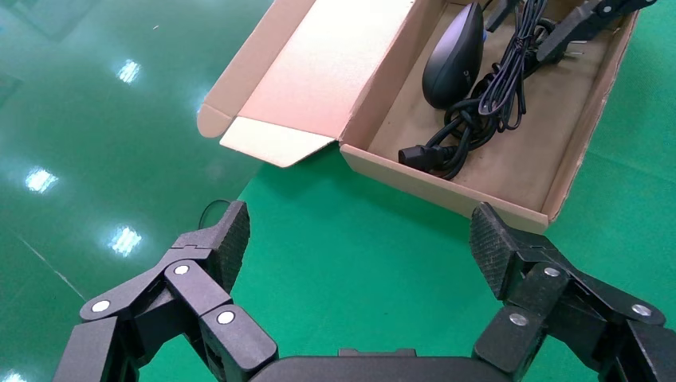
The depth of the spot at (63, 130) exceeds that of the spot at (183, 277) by 0.387 m.
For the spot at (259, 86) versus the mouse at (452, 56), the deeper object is the spot at (259, 86).
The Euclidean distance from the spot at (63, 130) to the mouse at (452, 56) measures 0.527 m.
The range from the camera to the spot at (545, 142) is 0.313 m.
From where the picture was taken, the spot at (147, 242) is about 0.395 m away.
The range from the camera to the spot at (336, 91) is 0.386 m.
